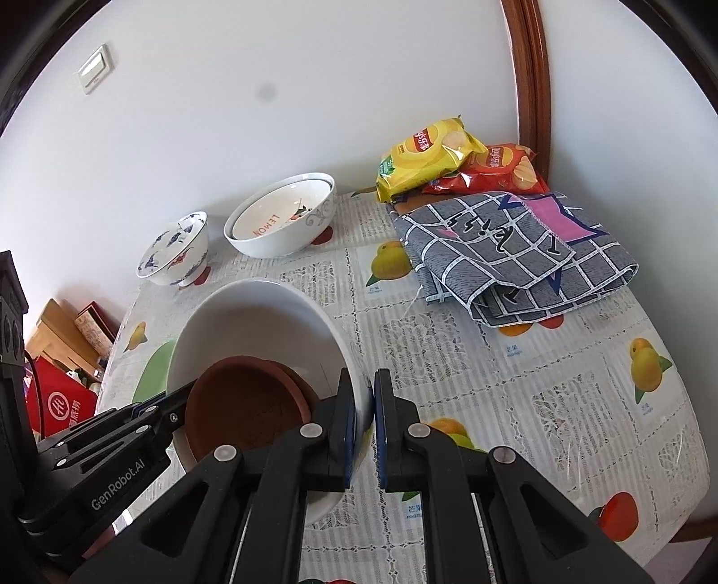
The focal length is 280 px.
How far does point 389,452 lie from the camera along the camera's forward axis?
0.072 m

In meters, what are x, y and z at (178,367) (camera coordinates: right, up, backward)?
(-0.110, -0.036, -0.134)

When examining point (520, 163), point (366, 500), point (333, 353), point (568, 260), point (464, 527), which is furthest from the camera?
point (520, 163)

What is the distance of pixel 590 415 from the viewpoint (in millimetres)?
177

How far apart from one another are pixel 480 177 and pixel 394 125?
0.207 meters

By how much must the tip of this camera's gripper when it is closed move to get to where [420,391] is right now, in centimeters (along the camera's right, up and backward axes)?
(5.0, -4.1, -11.2)

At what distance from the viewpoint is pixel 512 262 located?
0.269m

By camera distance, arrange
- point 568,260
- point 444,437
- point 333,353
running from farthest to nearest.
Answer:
point 568,260 > point 333,353 > point 444,437

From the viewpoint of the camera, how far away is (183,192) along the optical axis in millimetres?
455

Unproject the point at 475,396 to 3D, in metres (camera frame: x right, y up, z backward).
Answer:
(0.099, -0.080, -0.225)

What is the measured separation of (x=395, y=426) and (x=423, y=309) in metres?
0.223

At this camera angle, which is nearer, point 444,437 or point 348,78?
point 444,437

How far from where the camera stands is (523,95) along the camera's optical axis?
0.369m

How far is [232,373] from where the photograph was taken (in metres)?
0.129

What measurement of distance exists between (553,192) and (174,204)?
719 millimetres

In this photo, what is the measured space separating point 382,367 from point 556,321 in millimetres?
193

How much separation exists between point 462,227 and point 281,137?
369 mm

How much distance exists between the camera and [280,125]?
1.351 ft

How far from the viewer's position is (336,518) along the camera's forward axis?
7.14 inches

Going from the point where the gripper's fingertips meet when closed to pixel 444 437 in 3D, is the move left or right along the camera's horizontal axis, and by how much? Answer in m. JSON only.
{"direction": "right", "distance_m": 0.023}

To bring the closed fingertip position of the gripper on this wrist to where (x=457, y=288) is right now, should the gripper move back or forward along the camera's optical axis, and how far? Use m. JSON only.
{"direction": "forward", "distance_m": 0.101}

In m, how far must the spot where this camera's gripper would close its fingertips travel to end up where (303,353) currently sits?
0.039

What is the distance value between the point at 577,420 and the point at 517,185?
318 millimetres

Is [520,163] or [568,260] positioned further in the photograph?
[520,163]

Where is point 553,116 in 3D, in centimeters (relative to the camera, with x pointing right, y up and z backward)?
(38.1, 38.5, -36.0)

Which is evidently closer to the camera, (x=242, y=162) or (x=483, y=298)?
(x=483, y=298)

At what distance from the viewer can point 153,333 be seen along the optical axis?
1.290 ft
